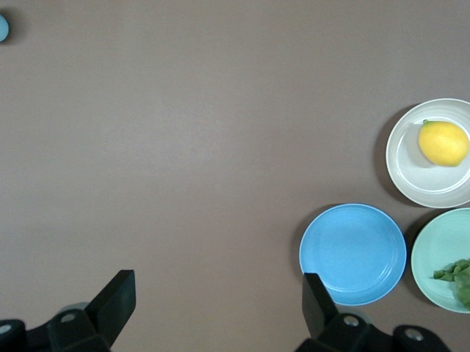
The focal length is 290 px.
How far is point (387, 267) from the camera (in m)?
0.544
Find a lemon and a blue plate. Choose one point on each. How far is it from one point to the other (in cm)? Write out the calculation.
Lemon: at (443, 141), depth ≈ 46.6 cm
Blue plate: at (353, 246), depth ≈ 55.1 cm
Gap across the image ≈ 22.4 cm
Depth gap = 55.1 − 46.6 = 8.5 cm
Total distance = √(gap across the image² + depth gap²) = √(22.4² + 8.5²) = 24.0 cm
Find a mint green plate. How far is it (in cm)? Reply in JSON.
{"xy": [443, 241], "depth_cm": 53.5}
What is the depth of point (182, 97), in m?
0.563
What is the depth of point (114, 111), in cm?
57.7
